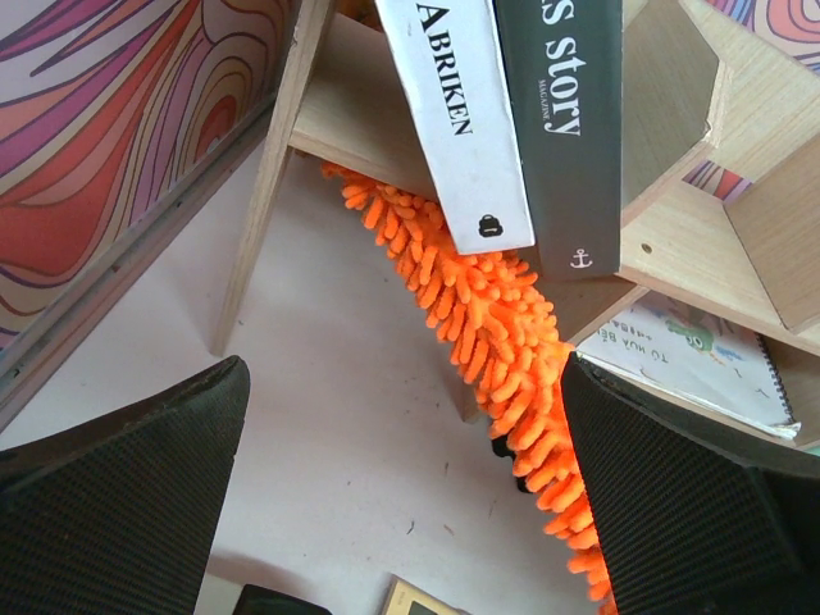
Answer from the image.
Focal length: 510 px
Relative to the jaws, the side-to-side position of the dark grey hardback book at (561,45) is 5.4 centimetres to the right.
Measured from the camera, the dark grey hardback book is 17.2 centimetres away.
